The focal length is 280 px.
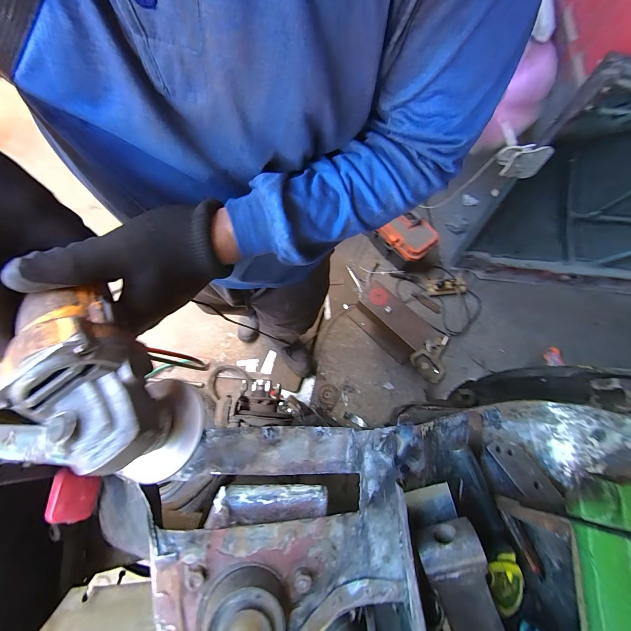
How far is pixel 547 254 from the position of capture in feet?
3.978

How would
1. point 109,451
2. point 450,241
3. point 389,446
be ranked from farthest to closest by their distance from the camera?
1. point 450,241
2. point 389,446
3. point 109,451

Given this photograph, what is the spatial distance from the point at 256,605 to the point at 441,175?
0.428m

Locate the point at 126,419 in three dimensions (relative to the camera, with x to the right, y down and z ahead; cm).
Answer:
(-11.4, 6.3, 16.9)

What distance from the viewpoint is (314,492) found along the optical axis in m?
0.295

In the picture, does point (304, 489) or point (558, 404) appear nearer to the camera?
point (304, 489)

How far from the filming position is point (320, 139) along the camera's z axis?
245 millimetres

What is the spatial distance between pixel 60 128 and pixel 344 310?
1.241 m

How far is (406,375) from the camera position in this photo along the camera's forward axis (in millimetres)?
1337

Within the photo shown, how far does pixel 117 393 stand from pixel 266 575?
0.734 feet

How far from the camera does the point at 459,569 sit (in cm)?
26.9

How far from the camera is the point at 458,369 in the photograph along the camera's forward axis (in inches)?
52.89

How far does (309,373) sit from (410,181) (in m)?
1.123

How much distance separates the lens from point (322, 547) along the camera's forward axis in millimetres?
283

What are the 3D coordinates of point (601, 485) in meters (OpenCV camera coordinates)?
(0.264, 0.157, 0.259)

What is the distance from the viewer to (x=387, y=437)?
329mm

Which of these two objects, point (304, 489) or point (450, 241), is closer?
point (304, 489)

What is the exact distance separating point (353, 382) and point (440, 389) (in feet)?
1.335

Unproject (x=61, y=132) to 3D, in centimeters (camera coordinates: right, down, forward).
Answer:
(-22.0, -15.8, 24.2)

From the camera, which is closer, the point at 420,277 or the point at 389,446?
the point at 389,446

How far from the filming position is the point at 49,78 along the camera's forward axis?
180 mm

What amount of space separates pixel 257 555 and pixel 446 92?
43.4 cm

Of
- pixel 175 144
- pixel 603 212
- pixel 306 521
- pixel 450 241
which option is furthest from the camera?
pixel 450 241
